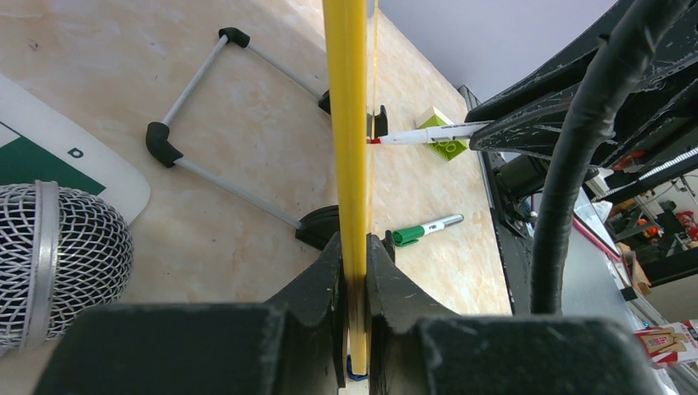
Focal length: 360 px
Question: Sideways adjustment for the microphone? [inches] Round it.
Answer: left: 3 inches

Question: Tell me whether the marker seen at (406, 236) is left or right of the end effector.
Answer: right

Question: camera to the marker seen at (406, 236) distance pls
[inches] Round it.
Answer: 12 inches

